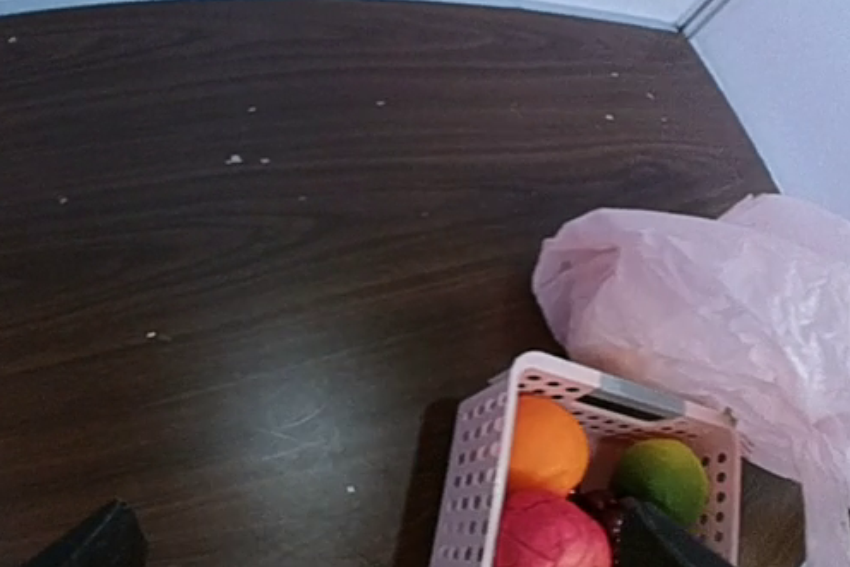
Would pushing the red apple @ (x=552, y=561) toward the gripper mean moving it rightward in the camera's view?
A: no
B: yes
A
If the robot turns its camera a little to the right, does the plastic bag @ (x=765, y=312) move toward the middle of the view?
A: yes
B: no
A
